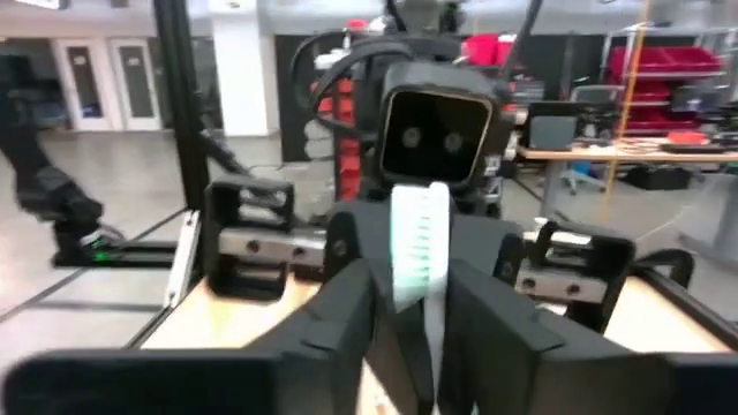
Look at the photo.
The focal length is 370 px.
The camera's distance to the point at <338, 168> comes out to 262 centimeters.
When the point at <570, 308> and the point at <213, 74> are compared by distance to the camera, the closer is the point at <570, 308>.
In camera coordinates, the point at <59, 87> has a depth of 508 centimeters.
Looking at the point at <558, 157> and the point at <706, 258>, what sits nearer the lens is the point at <558, 157>.
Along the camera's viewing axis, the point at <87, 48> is 502 centimeters out.
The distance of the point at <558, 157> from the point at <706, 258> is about 142 centimeters.
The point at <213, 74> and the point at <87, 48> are 163 centimeters apart.
